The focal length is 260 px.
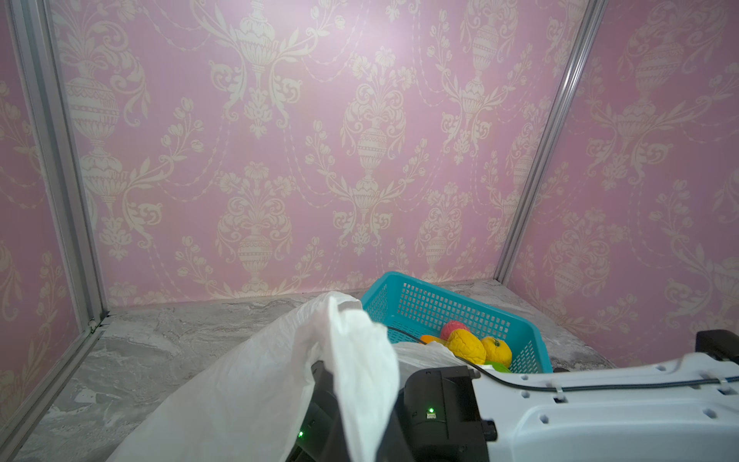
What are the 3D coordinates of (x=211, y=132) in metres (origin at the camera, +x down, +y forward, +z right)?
(-0.186, 0.548, -0.329)

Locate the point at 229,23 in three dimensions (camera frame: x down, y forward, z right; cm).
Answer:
(-36.6, 49.9, -26.4)

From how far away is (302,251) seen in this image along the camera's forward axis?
2.317 ft

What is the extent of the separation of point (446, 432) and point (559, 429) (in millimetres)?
78

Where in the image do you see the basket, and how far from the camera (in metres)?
[447,308], 0.630 metres

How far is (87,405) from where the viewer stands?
1.269 ft

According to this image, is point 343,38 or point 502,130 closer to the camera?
point 343,38

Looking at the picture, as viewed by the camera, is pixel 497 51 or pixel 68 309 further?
pixel 497 51

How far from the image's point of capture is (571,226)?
803 millimetres

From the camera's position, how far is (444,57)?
2.170 ft

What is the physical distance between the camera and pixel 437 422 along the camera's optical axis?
0.182 meters

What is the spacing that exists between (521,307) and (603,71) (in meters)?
0.681

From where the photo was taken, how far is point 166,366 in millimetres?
462

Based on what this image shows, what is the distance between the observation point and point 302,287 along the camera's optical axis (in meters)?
0.742

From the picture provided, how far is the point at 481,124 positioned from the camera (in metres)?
0.768

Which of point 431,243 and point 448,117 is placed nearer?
point 448,117

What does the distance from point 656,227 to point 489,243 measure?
415 mm

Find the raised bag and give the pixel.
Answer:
(256, 384)

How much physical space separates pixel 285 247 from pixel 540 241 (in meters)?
0.842
